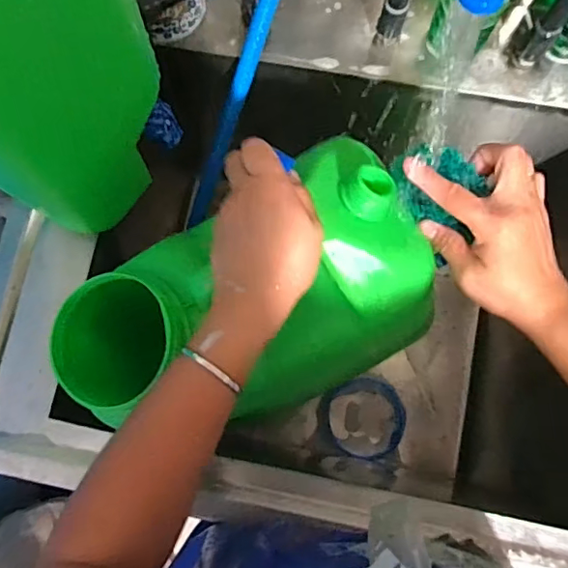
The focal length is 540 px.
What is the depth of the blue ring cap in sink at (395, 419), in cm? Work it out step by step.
Edges: (365, 374), (365, 461)
Physical size ~ 13.6 cm
Size in pixels = 461 - 374 = 87 px
Distance = focal length * physical size / size in pixels = 540 * 13.6 / 87 = 84.4 cm
